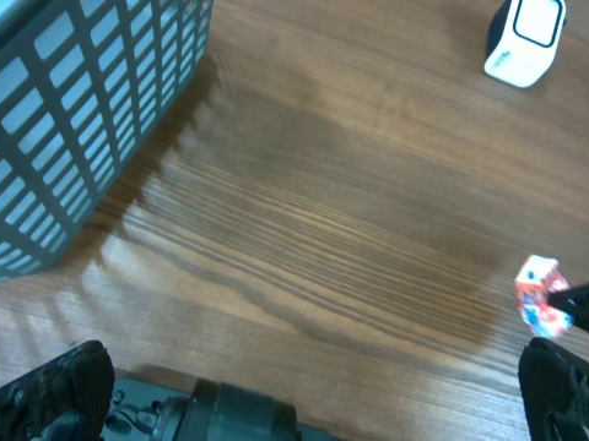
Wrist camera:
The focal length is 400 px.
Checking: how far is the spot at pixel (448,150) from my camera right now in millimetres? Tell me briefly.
Relative to the camera, the spot at pixel (448,150) sits at a depth of 537 mm.

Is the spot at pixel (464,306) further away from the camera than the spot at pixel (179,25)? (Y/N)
Y

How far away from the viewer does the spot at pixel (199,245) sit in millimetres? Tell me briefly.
Measured from the camera, the spot at pixel (199,245) is 426 mm away.

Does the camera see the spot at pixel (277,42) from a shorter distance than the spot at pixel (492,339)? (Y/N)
N

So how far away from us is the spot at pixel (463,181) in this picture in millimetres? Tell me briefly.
The distance from the camera to the spot at pixel (463,181) is 524 mm.

